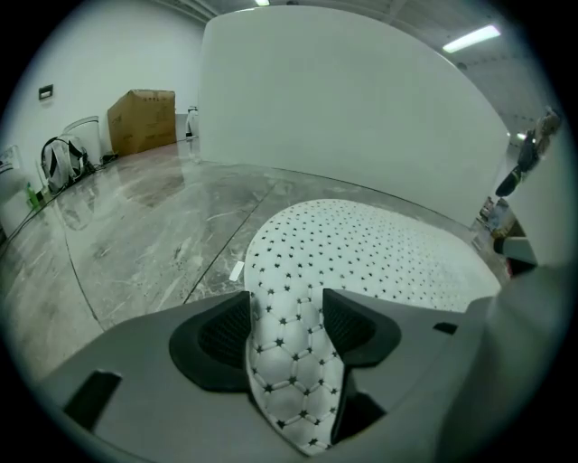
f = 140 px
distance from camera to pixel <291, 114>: 32.2 cm.
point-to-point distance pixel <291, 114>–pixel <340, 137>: 15.4 cm.
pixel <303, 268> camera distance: 14.1 cm.
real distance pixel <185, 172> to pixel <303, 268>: 42.4 cm.
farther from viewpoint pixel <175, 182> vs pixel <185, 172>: Pixel <185, 172>.
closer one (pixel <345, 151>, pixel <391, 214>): Pixel <391, 214>.
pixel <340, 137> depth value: 33.7 cm.
